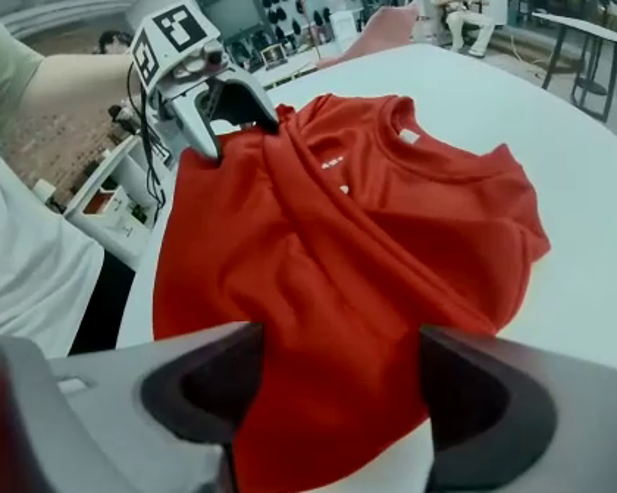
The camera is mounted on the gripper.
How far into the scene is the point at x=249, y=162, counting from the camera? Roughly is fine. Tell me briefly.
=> I'd estimate 209 mm.
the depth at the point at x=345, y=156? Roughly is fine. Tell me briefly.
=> Estimated at 215 mm.
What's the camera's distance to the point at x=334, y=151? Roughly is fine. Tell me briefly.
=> I'd say 226 mm.
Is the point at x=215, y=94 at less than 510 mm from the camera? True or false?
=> true
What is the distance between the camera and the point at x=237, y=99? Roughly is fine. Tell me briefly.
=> I'd estimate 264 mm.
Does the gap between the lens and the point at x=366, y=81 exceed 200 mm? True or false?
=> true
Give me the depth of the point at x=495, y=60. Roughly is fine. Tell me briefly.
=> Estimated at 1574 mm.
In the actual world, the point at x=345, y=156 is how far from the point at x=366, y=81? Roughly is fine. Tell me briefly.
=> I'd say 257 mm.
